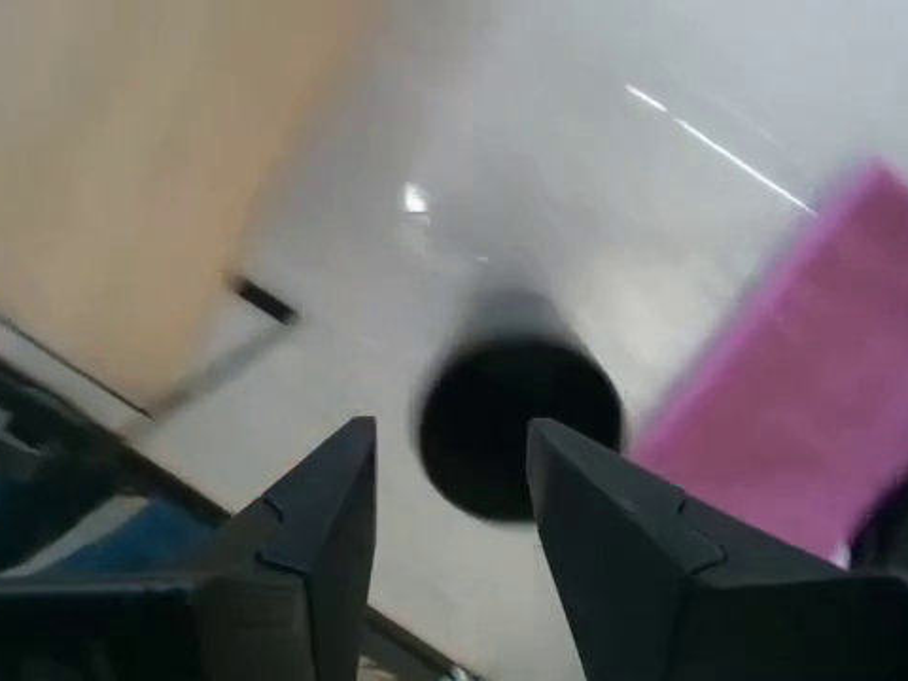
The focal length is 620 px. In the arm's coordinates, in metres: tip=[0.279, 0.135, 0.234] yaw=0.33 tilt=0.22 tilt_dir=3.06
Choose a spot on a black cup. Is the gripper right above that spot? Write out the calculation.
Black cup: pixel (519, 375)
Where the gripper would land: (518, 263)
Error right in the picture ≈ 0.005 m
Error up in the picture ≈ -0.024 m
Picture right, in the arm's axes = (cos(yaw), sin(yaw)) = (cos(0.33), sin(0.33)) = (0.946, 0.324)
Picture up, in the arm's axes = (-sin(yaw), cos(yaw)) = (-0.324, 0.946)
Move = error right · picture right + error up · picture up = 0.005 · (0.946, 0.324) + (-0.024) · (-0.324, 0.946) = (0.013, -0.021) m
New position = tip + move = (0.279, 0.135) + (0.013, -0.021) = (0.292, 0.114) m
Length of the move = √(0.013² + (-0.021)²) = 0.025 m
Lined up (within 0.02 m)? 0.025 ≥ 0.02, so no
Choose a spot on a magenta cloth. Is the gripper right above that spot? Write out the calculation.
Magenta cloth: pixel (852, 369)
Where the gripper would land: (518, 263)
Error right in the picture ≈ 0.171 m
Error up in the picture ≈ -0.049 m
Picture right, in the arm's axes = (cos(yaw), sin(yaw)) = (cos(0.33), sin(0.33)) = (0.946, 0.324)
Picture up, in the arm's axes = (-sin(yaw), cos(yaw)) = (-0.324, 0.946)
Move = error right · picture right + error up · picture up = 0.171 · (0.946, 0.324) + (-0.049) · (-0.324, 0.946) = (0.178, 0.009) m
New position = tip + move = (0.279, 0.135) + (0.178, 0.009) = (0.457, 0.144) m
Length of the move = √(0.178² + 0.009²) = 0.178 m
Lined up (within 0.02 m)? 0.178 ≥ 0.02, so no
